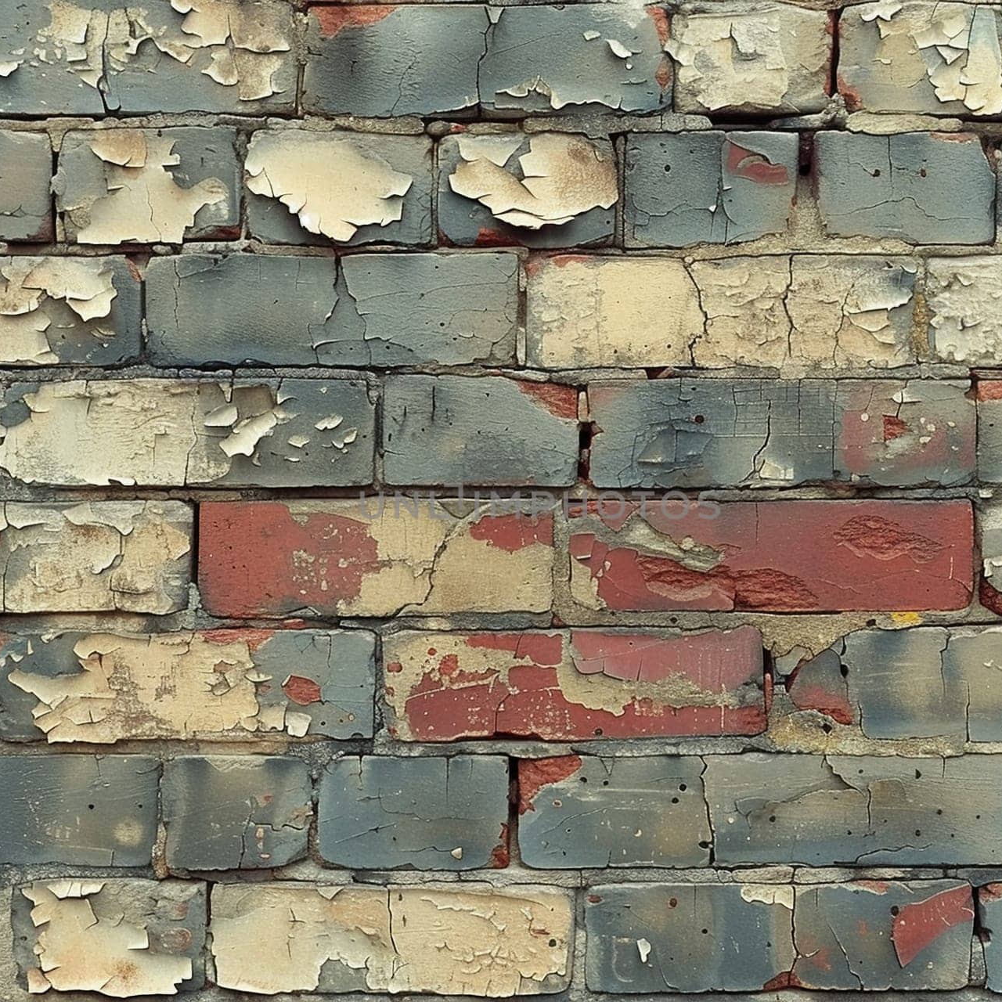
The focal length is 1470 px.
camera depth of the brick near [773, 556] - 79 centimeters
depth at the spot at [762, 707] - 79 centimeters
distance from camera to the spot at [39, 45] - 79 centimeters
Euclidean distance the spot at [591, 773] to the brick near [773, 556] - 15 centimeters
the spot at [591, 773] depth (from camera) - 79 centimeters
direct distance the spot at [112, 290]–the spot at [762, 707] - 42 centimeters
